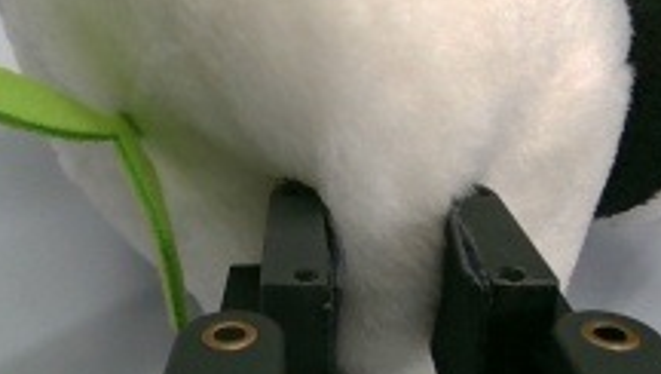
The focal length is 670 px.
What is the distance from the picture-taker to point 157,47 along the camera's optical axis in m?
0.097

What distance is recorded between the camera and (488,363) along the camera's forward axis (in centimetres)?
7.7

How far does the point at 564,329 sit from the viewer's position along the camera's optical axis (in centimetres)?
7.2

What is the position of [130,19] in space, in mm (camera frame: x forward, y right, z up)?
(97, -29, 24)

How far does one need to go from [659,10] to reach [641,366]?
9.8 cm

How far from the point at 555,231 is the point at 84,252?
0.376 feet

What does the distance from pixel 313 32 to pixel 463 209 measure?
1.41 inches

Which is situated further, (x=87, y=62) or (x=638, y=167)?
(x=638, y=167)

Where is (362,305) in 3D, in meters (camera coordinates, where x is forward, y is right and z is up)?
(0.098, 0.005, -0.017)

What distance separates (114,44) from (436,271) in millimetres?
60

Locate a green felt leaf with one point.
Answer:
[1,96]

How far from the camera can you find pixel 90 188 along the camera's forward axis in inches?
5.75

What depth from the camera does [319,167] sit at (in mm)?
95

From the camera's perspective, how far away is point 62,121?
0.099m

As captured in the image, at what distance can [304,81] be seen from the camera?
0.292ft

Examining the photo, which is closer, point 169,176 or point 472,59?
point 472,59

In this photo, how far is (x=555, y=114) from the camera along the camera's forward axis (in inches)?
4.11
